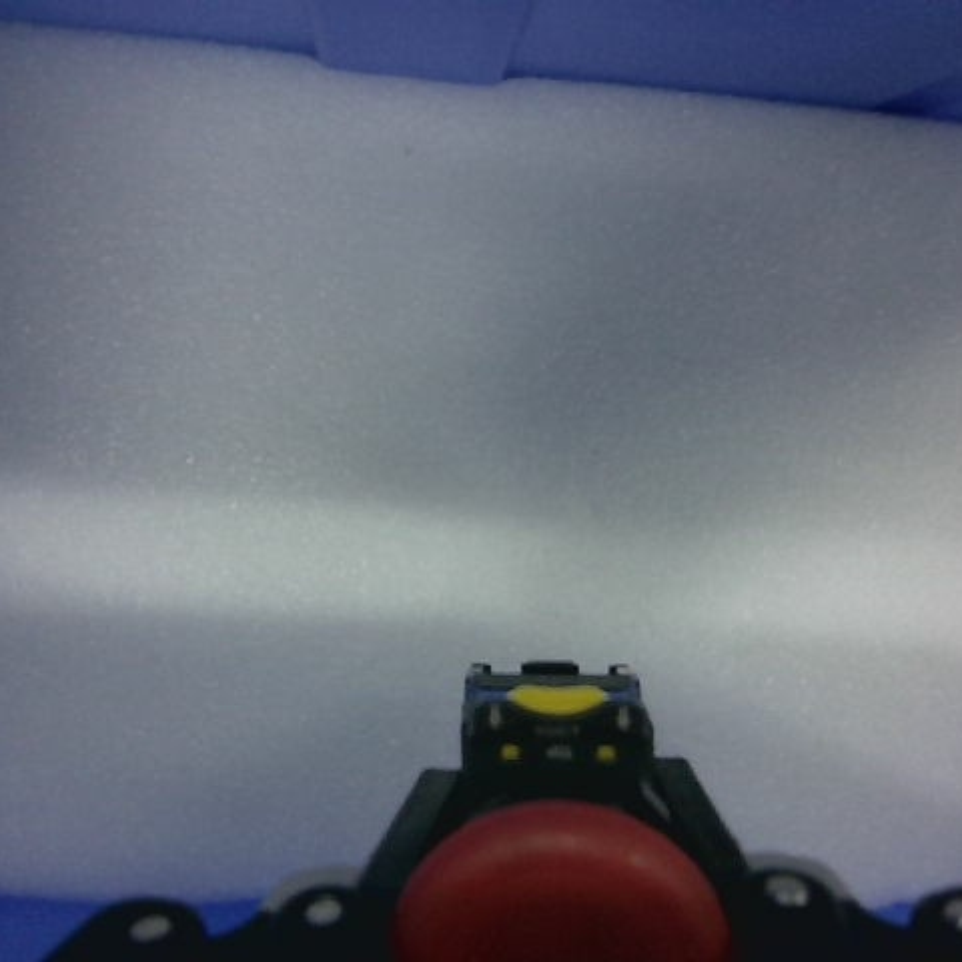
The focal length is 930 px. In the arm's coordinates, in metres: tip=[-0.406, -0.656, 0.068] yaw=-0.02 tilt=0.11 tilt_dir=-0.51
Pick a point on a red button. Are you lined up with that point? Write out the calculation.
Red button: at (544, 880)
Where the gripper would land: (516, 720)
Offset right in the image ≈ -0.007 m (measured parallel to the ground, though from here the point appears right of the landing spot)
Offset up in the image ≈ 0.016 m (measured parallel to the ground, though from here the point appears below the landing spot)
Image right, in the arm's axes = (cos(yaw), sin(yaw)) = (cos(-0.02), sin(-0.02)) = (1.000, -0.020)
Image up, in the arm's axes = (-sin(yaw), cos(yaw)) = (0.020, 1.000)
Move = offset right × image right + offset up × image up = -0.007 × (1.000, -0.020) + 0.016 × (0.020, 1.000) = (-0.007, 0.016) m
Target = tip + move = (-0.406, -0.656) + (-0.007, 0.016) = (-0.413, -0.640) m
Distance to move = √((-0.007)² + 0.016²) = 0.017 m
Lined up (within 0.02 m)? 0.017 < 0.02, so yes
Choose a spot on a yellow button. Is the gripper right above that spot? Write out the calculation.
Yellow button: at (544, 700)
Where the gripper would land: (516, 720)
Offset right in the image ≈ -0.001 m
Offset up in the image ≈ 0.024 m
Image right, in the arm's axes = (cos(yaw), sin(yaw)) = (cos(-0.02), sin(-0.02)) = (1.000, -0.020)
Image up, in the arm's axes = (-sin(yaw), cos(yaw)) = (0.020, 1.000)
Move = offset right × image right + offset up × image up = -0.001 × (1.000, -0.020) + 0.024 × (0.020, 1.000) = (-0.001, 0.024) m
Target = tip + move = (-0.406, -0.656) + (-0.001, 0.024) = (-0.407, -0.632) m
Distance to move = √((-0.001)² + 0.024²) = 0.024 m
Lined up (within 0.02 m)? 0.024 ≥ 0.02, so no
